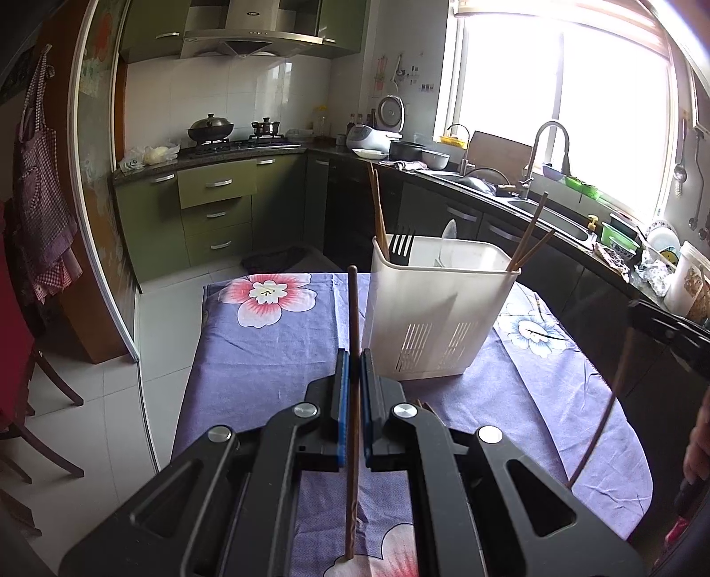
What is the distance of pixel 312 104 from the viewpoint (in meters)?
1.955

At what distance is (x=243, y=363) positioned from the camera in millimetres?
304

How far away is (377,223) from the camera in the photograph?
0.799 feet

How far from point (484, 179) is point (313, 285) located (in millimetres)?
1179

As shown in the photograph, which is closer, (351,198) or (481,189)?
(481,189)

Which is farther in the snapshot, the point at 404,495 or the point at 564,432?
the point at 564,432

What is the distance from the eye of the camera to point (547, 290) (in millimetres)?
717

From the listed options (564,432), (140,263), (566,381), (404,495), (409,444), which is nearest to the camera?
(409,444)

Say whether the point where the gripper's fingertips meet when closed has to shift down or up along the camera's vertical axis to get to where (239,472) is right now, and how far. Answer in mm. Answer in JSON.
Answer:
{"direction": "down", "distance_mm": 17}

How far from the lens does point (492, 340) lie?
0.372 m

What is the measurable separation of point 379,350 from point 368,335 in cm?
2.1

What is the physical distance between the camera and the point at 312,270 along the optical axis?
1837 millimetres

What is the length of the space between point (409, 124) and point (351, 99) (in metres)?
0.601

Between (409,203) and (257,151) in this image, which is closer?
(409,203)

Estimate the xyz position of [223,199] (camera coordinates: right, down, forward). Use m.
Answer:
(-0.782, -0.554, 1.465)

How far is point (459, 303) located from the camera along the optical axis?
238 mm

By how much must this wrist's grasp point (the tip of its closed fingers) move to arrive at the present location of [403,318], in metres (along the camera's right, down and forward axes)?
(0.046, -0.010, 0.112)

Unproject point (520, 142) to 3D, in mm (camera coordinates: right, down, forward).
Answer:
(879, -772, 1071)

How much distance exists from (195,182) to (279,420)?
61.57 inches

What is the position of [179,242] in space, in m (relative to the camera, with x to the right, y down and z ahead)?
(-1.075, -0.301, 1.446)

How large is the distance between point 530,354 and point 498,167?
118.9cm

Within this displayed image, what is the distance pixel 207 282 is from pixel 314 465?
1.805 meters

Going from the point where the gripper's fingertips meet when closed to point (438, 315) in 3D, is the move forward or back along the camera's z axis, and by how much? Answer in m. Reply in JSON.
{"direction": "forward", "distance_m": 0.115}

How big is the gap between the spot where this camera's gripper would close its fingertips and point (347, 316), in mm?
266

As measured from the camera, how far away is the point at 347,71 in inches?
67.09

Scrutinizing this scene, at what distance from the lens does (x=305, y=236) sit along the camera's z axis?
197.8 cm

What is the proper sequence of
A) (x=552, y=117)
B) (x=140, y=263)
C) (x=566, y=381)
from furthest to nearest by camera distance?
(x=140, y=263), (x=552, y=117), (x=566, y=381)
